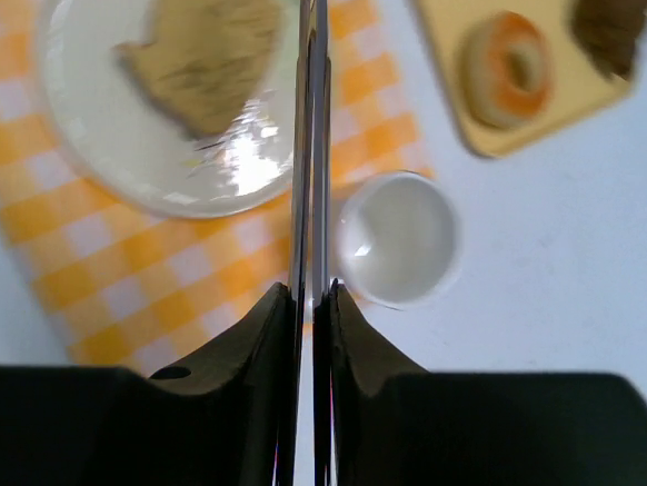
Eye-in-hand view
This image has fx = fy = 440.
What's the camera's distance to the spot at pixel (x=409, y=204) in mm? 270 mm.
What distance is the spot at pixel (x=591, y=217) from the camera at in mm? 449 mm.
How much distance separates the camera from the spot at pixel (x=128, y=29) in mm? 306 mm.
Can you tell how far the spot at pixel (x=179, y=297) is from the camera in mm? 325 mm.
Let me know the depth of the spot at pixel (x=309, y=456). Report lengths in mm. 369 mm.
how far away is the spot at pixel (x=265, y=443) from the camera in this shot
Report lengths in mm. 86 mm.
